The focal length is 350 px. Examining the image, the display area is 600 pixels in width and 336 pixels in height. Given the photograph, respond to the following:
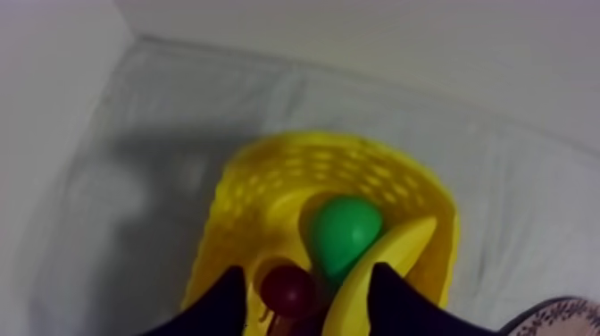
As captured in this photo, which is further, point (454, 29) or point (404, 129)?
point (404, 129)

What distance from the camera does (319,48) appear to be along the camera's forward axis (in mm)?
398

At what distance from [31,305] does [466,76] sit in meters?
0.627

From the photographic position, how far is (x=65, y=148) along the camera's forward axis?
37.8 cm

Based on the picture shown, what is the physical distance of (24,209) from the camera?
0.324m

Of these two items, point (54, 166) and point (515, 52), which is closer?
point (515, 52)

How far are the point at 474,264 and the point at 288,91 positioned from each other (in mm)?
303

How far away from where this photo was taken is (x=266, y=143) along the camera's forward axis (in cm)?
27.9

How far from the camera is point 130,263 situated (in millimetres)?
353

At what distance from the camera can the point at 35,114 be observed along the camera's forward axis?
0.317m

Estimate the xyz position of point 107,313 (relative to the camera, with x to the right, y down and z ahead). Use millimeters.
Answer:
(-226, 167, 336)

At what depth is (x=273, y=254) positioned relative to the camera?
0.337m

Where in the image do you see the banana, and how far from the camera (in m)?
(403, 248), 0.271 m

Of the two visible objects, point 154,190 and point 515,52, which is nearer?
point 515,52

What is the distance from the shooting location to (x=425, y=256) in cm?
26.7

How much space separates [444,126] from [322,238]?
21.6 cm

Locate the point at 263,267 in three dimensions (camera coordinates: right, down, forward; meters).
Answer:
(-0.035, 0.095, 0.330)

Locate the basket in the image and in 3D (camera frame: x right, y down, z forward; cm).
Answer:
(259, 179), at (-3.6, 0.7, 31.2)

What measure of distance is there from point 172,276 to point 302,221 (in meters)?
0.157
